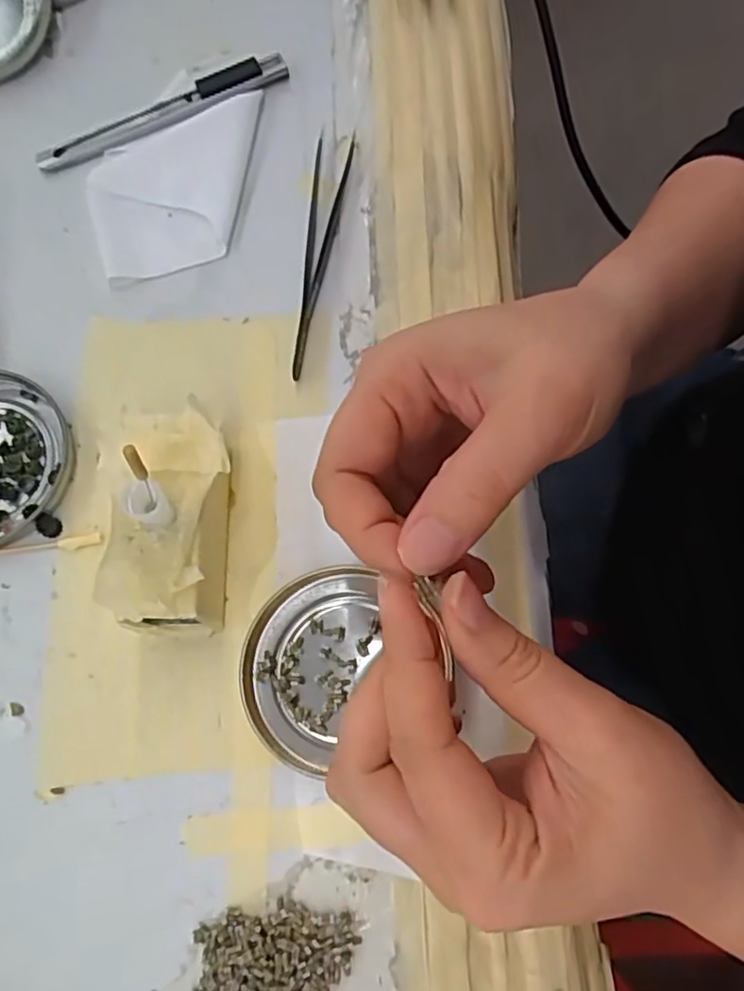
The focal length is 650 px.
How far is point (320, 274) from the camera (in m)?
0.289
